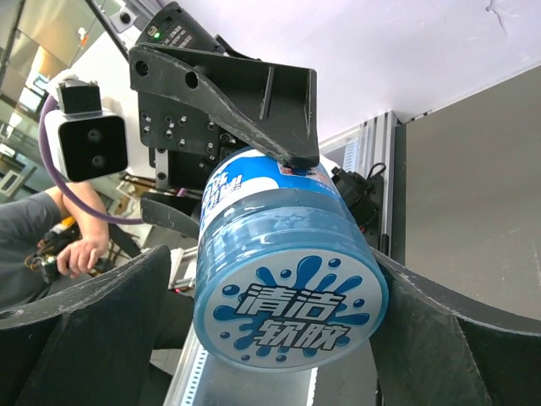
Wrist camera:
[request] Camera distance of the spot at pixel x=89, y=314, in inches? Round it. Leave out the unit.
[reply] 3
[request] How far is the spot at pixel x=52, y=313 located from the spot at pixel x=326, y=391, in inches? Round it. Leave out the unit.
[reply] 23
[request] Depth to the spot at pixel x=388, y=359, please. (in inches) Round it. Leave out the unit.
[reply] 4
